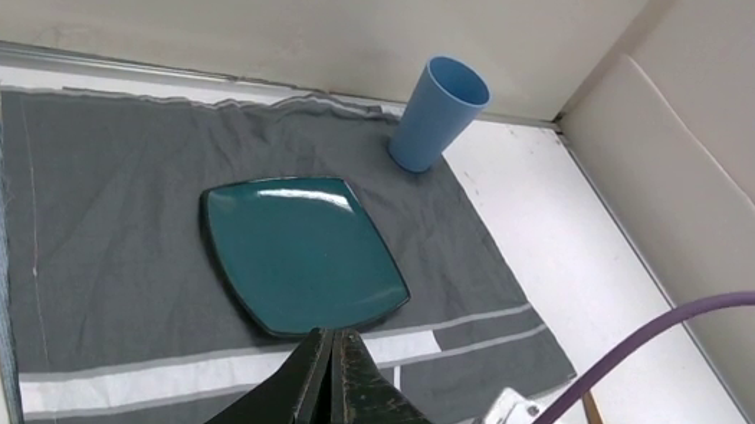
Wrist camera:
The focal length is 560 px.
Q: Sweeping sideways from the photo's centre, which direction gets you to the edge without ever passing the cloth at (134,339), right or left?
A: right
Q: Suppose the image is cut down the middle and the two halves trade places. Would the part of the cloth at (134,339) then sit in the right-hand half?
A: yes
